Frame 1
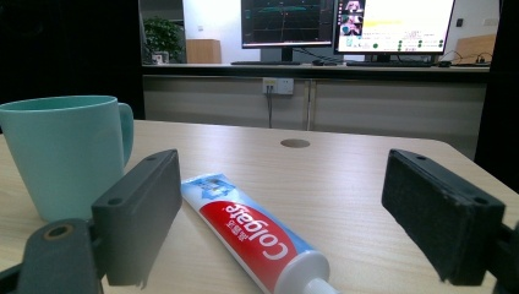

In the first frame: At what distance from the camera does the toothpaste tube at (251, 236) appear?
about 6.5 inches

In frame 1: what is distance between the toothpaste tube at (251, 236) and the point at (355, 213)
about 4.7 inches

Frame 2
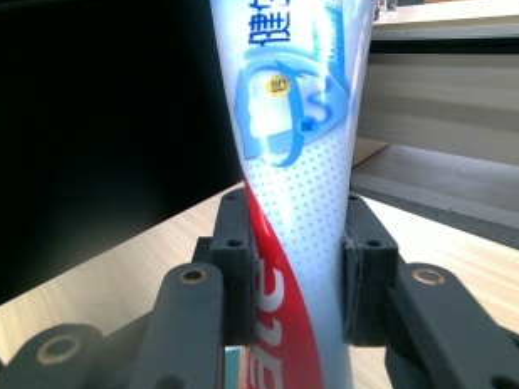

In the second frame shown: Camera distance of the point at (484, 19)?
about 40.7 inches

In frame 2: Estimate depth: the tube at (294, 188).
about 3.2 inches

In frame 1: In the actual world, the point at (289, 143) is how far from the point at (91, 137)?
about 11.5 inches

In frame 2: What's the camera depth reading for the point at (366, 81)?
about 59.5 inches

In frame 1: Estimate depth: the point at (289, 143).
about 17.2 inches

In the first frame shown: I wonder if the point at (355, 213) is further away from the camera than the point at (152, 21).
no

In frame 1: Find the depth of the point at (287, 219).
about 9.2 inches

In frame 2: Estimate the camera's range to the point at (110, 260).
about 19.0 inches

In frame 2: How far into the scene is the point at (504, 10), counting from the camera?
about 42.9 inches

